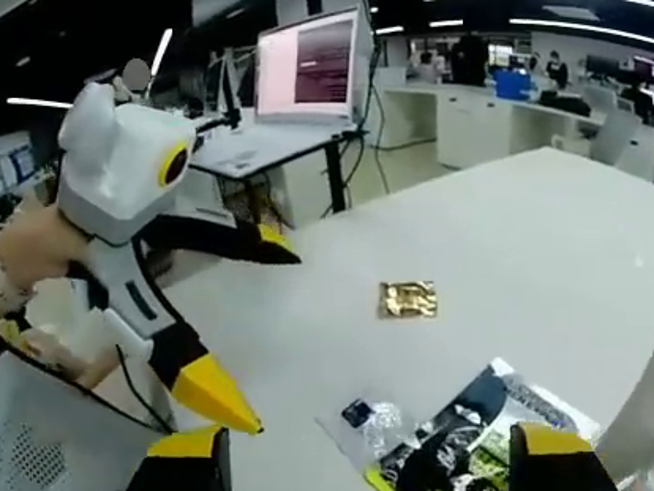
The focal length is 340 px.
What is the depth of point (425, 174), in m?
2.76
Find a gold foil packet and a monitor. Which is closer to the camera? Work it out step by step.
Gold foil packet: at (411, 297), depth ≈ 38.0 cm
Monitor: at (305, 59), depth ≈ 57.6 cm
Compare the depths: 38.0 < 57.6
Answer: gold foil packet
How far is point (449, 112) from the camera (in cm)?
255.7
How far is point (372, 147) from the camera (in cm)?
362.2
